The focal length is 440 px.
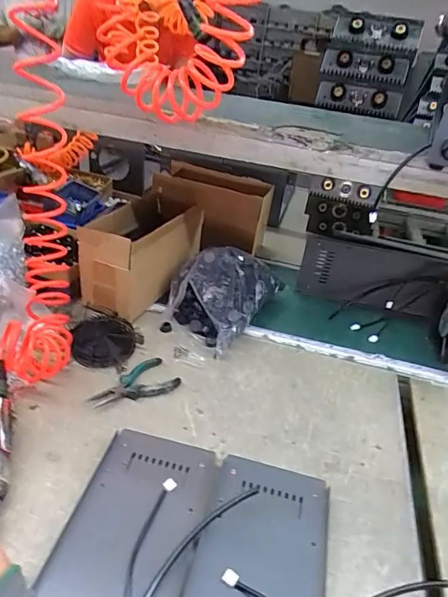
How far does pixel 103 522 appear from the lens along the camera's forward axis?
22.06 inches

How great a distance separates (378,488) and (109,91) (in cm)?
96.8

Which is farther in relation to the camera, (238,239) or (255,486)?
(238,239)

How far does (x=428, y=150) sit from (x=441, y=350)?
0.426 meters

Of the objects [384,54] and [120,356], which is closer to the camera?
[120,356]

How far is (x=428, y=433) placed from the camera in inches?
29.32

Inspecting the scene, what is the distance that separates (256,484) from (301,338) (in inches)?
15.25

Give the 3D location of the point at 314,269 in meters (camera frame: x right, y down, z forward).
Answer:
(0.234, -0.075, 1.128)

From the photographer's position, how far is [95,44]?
6.529 feet

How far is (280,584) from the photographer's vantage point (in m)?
0.496

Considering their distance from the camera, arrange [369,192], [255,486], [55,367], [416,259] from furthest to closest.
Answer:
[369,192] > [416,259] > [55,367] > [255,486]

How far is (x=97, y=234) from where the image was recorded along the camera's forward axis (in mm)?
876

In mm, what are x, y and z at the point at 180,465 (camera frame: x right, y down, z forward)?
(-63, 243, 633)

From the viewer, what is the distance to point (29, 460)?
0.631 metres

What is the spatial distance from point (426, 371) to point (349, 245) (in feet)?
1.096

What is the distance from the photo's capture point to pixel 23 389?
28.98 inches

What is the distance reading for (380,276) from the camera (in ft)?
3.470

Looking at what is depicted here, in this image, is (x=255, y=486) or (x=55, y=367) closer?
(x=255, y=486)

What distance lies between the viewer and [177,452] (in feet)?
2.130

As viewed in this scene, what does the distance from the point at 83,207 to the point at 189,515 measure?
96.1 cm

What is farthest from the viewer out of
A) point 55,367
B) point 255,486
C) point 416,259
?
point 416,259

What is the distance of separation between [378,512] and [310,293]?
2.040 ft

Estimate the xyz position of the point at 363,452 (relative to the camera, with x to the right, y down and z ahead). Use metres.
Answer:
(0.223, 0.246, 0.698)
